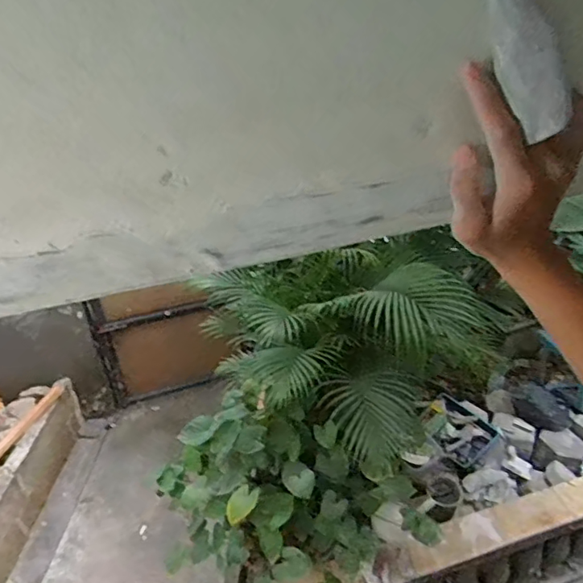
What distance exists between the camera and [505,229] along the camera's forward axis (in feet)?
1.172

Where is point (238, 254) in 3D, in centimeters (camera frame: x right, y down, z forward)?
(-3.5, -2.4, 34.7)

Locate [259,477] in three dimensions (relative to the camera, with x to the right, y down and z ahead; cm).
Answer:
(-11.4, 66.5, 188.9)

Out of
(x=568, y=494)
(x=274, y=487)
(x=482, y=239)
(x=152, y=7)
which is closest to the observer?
(x=152, y=7)

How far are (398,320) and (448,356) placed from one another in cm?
129.4

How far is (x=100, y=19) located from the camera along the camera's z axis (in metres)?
0.245

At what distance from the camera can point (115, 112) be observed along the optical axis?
271mm

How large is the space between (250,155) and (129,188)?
0.237ft

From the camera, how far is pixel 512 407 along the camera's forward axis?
2500mm

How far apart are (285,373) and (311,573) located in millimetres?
660

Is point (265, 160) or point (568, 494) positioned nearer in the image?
point (265, 160)

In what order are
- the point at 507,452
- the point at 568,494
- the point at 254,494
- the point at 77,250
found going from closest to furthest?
the point at 77,250 < the point at 254,494 < the point at 568,494 < the point at 507,452

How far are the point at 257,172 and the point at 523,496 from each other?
222.0 cm

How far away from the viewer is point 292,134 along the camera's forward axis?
31.4 centimetres

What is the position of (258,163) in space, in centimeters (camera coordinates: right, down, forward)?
(-2.0, -7.7, 31.4)

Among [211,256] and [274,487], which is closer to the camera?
[211,256]

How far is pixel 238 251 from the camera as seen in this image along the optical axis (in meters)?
0.345

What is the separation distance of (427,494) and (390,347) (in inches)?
33.20

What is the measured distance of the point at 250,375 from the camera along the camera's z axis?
231.1 centimetres

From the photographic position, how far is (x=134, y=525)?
103.90 inches

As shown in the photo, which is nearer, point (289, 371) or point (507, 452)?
point (289, 371)

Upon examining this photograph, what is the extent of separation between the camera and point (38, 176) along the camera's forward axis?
277 millimetres
